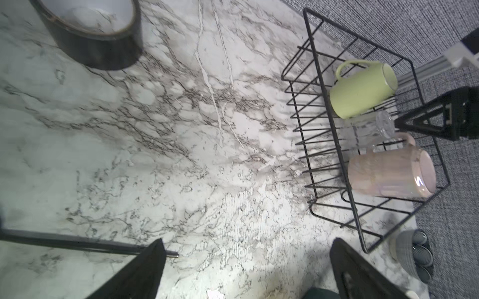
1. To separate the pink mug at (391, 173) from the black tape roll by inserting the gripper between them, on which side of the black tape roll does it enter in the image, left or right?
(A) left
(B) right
B
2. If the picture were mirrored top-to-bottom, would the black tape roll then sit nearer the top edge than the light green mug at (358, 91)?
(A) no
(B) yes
A
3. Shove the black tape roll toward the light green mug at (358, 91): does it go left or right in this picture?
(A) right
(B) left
A
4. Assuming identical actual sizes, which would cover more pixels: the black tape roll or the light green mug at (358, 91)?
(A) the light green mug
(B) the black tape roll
B
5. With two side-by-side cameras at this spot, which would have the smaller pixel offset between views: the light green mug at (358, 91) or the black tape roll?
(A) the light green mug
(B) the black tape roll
A
